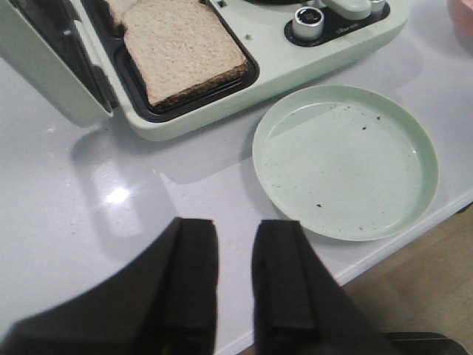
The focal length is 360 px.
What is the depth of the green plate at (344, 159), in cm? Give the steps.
True size ≈ 18.5 cm
Opposite edges: (253, 140), (437, 186)
Size in the image = √((437 − 253)² + (186 − 140)²) = 190 px
Distance = focal length × true size / size in the image = 360 × 18.5 / 190 = 35.1 cm
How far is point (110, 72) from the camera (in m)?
0.38
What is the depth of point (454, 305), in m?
1.10
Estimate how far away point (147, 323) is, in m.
0.07
